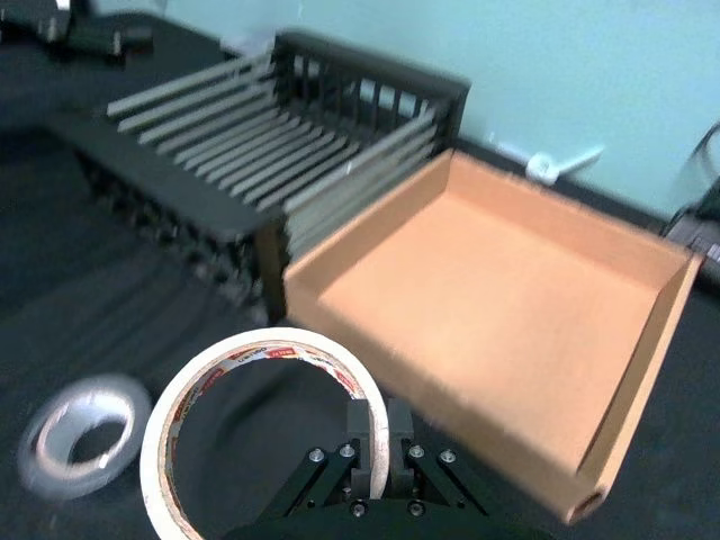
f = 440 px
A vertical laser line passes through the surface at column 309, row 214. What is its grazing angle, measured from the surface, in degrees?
Around 3°.
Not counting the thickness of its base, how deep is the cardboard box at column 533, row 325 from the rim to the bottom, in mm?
Around 38 millimeters.
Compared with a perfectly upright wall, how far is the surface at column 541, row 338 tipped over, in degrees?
Around 90°.
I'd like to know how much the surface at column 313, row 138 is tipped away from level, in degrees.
Around 3°.
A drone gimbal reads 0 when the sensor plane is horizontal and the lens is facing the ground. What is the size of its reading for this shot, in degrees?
Around 46°.
